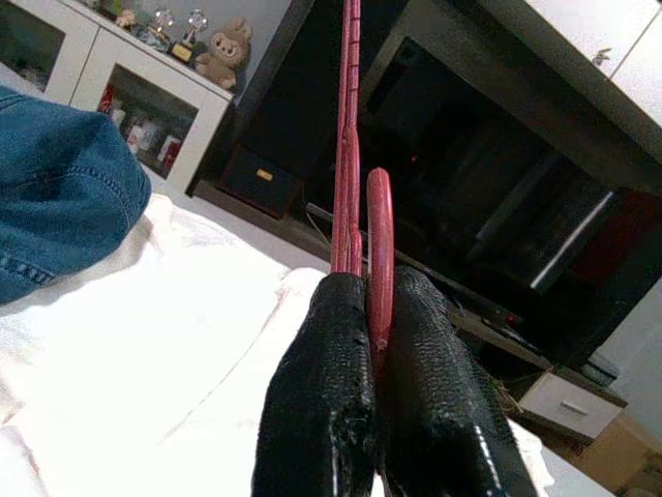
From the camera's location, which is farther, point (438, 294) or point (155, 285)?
point (155, 285)

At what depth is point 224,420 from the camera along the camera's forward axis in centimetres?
26.4

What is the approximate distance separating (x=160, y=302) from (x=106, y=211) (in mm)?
86

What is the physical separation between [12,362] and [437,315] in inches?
9.95

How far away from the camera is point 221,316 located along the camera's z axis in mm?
375

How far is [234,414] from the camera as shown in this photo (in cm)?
27.2

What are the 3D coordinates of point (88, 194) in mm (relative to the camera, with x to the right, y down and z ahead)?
(-184, -36, 308)

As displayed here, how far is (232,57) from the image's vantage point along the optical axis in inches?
54.93

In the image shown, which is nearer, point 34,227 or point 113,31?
point 34,227

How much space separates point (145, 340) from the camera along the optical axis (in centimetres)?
30.2

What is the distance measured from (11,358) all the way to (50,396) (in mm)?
32

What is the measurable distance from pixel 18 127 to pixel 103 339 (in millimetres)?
153

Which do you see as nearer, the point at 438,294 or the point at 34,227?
the point at 438,294

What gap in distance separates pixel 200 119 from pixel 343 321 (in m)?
1.242

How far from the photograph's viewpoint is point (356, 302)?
0.074 m

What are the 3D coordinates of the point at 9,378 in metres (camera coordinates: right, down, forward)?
(-0.171, 0.072, 0.216)

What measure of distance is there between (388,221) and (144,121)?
1.363 m

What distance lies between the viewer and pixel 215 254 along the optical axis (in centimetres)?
46.9

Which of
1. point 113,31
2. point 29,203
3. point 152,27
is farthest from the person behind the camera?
point 152,27

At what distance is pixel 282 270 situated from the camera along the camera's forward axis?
26.04 inches

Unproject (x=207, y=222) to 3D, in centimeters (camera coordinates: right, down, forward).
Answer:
(-19.2, -3.1, 63.0)

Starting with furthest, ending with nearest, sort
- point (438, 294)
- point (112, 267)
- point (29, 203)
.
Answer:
point (112, 267), point (29, 203), point (438, 294)

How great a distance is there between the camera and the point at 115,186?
1.117ft
